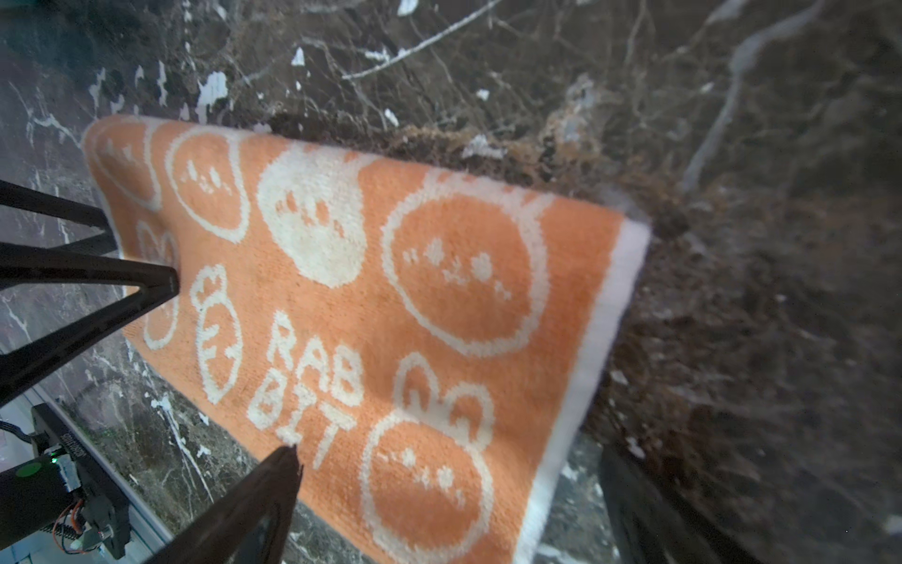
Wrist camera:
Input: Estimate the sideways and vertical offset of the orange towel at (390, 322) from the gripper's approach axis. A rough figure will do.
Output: left: 2 centimeters, then up: 3 centimeters
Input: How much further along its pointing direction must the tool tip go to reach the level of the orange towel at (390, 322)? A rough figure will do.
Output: 3 centimeters
